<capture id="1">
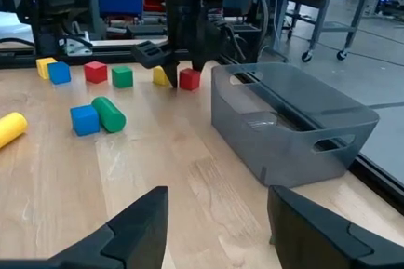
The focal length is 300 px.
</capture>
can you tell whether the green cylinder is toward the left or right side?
left
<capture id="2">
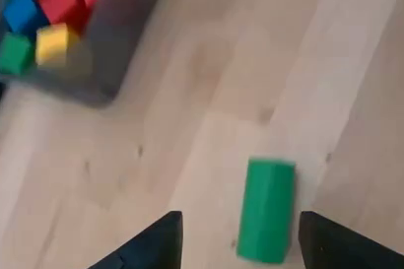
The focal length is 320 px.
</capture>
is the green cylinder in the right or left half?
right
